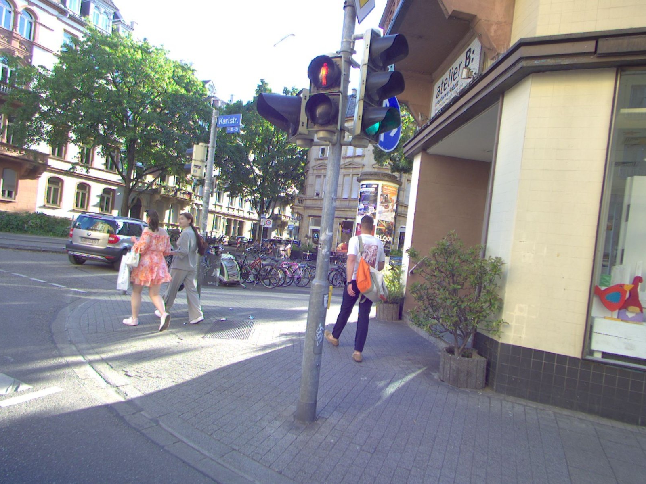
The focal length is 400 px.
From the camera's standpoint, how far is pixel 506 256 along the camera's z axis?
4.23 meters

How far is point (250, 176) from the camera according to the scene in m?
34.3

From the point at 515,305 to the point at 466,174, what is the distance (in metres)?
4.06

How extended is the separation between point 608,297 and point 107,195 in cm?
4167

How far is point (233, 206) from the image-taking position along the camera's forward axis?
54972mm

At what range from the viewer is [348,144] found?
3300 millimetres

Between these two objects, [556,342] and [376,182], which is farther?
[376,182]

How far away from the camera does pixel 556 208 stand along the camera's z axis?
3.98 m

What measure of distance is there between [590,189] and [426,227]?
373cm

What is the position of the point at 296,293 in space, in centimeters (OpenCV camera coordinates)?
(-80, 150, 1206)

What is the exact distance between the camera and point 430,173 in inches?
296

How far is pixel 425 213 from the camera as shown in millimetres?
7524

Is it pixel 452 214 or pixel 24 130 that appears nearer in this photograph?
pixel 452 214

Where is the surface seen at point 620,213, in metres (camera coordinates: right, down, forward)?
(3.96, -0.36, 5.28)

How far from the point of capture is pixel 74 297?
25.6 feet

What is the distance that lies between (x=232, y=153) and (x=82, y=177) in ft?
46.4

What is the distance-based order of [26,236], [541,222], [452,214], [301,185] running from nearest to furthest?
[541,222] < [452,214] < [26,236] < [301,185]

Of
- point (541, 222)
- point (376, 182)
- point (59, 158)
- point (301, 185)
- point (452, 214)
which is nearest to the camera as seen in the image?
point (541, 222)

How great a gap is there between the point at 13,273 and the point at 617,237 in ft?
39.8

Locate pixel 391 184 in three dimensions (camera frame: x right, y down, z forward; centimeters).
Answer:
(241, -196, 1413)

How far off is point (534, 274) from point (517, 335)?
624mm

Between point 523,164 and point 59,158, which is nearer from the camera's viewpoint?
point 523,164

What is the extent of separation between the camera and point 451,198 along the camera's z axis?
24.8 feet
